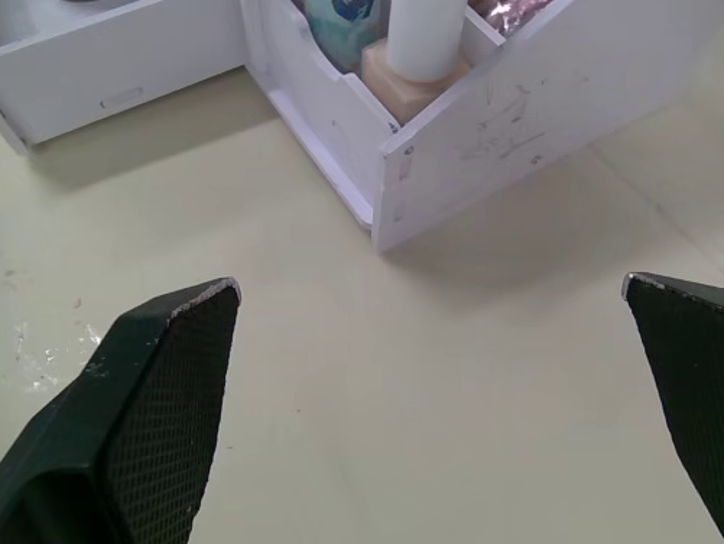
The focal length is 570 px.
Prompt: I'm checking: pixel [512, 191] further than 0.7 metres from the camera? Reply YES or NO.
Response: NO.

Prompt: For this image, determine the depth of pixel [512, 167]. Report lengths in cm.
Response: 25.2 centimetres.

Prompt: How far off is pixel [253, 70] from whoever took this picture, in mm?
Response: 285 millimetres.

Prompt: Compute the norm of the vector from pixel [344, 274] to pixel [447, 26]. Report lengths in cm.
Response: 11.1 centimetres.

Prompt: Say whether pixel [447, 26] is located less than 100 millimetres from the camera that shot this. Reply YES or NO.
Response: NO.

